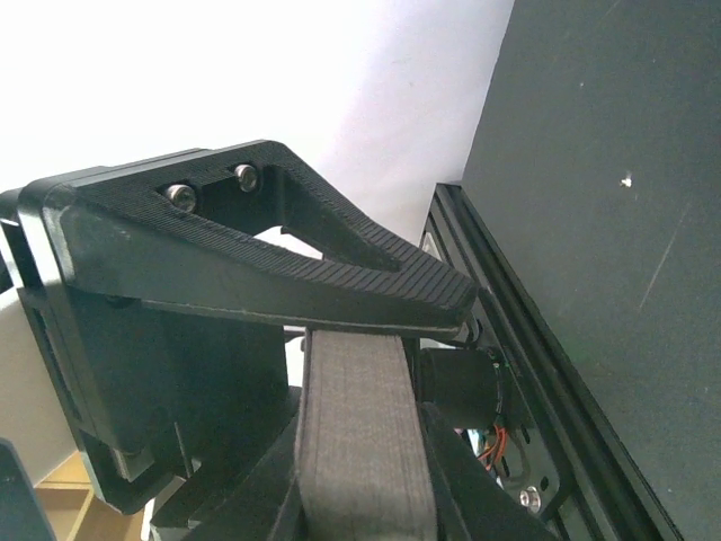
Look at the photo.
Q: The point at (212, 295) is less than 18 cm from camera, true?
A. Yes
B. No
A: A
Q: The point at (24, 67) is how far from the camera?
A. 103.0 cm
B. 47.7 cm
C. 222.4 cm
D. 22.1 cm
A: B
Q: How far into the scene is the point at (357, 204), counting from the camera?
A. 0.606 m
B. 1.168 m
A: A
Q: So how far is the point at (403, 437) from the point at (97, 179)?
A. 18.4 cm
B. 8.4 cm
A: B
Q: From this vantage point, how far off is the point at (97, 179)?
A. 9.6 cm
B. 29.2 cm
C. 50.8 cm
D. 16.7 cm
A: A
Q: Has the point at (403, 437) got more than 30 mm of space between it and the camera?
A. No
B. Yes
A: B
